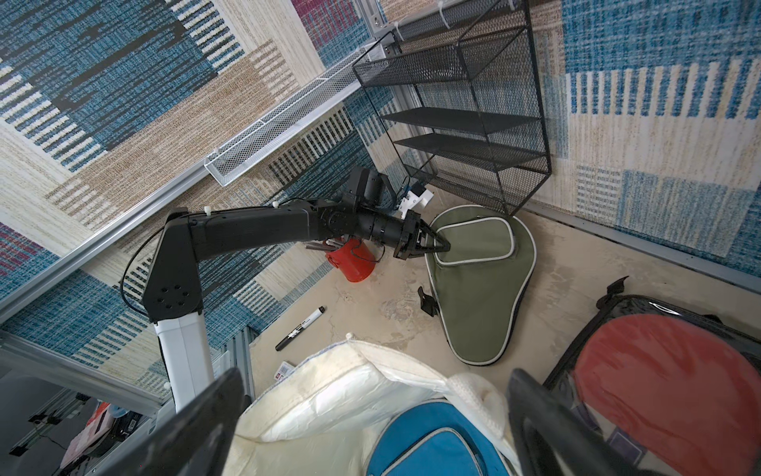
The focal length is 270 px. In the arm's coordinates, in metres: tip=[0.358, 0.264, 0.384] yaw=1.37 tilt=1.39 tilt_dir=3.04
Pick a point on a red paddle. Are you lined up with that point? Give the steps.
Red paddle: at (659, 362)
Spot straight below the gripper: below the picture
Offset right in the picture ≈ 0.206 m
Offset up in the picture ≈ 0.122 m
Picture right, in the arm's axes = (cos(yaw), sin(yaw)) = (cos(1.37), sin(1.37)) = (0.199, 0.980)
Picture up, in the arm's axes = (-sin(yaw), cos(yaw)) = (-0.980, 0.199)
Move = offset right * picture right + offset up * picture up = 0.206 * (0.199, 0.980) + 0.122 * (-0.980, 0.199) = (-0.079, 0.226) m
Target = tip + move = (0.358, 0.264) + (-0.079, 0.226) = (0.279, 0.490) m
Length of the move = sqrt((-0.079)^2 + 0.226^2) = 0.239 m
Lined up (within 0.02 m)? 0.239 >= 0.02, so no
